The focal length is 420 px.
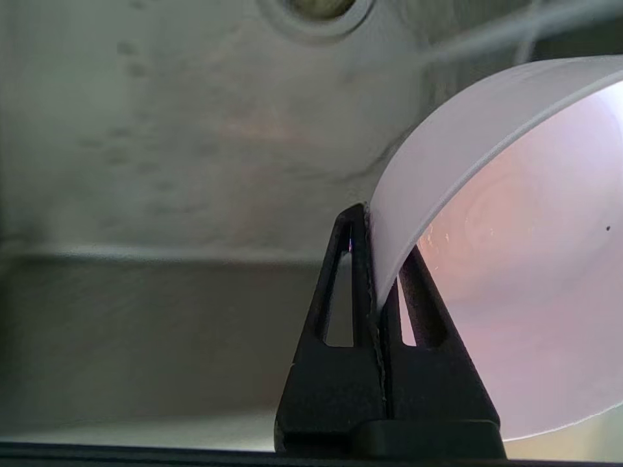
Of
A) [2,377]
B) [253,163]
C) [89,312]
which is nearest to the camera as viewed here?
[2,377]

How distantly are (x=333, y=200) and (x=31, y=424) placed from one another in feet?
0.97

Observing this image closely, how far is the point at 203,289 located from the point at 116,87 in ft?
0.59

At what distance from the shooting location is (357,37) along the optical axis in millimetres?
394

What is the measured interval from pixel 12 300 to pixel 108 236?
8.8 centimetres

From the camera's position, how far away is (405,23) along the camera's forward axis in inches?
15.86

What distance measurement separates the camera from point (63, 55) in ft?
1.08

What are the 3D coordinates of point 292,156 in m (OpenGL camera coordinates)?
(-0.018, 0.073, -0.402)

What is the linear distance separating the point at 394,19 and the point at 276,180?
19.1 centimetres

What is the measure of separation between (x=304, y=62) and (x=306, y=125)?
5.6cm

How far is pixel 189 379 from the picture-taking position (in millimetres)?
264

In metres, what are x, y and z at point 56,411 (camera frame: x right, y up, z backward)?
(-0.135, -0.094, -0.225)

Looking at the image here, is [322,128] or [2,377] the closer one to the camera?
[2,377]

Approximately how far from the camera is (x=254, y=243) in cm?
41.1

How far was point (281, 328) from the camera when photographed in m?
0.33

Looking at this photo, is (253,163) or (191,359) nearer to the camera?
(191,359)

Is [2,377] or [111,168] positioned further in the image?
[111,168]

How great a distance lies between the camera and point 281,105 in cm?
38.9

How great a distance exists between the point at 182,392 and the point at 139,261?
165 mm

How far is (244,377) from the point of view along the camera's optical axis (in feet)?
0.89

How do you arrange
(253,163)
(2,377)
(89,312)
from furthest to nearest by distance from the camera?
(253,163) > (89,312) > (2,377)

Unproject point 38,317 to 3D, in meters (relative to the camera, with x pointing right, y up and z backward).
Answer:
(-0.189, -0.058, -0.297)

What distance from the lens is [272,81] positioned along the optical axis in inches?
15.01
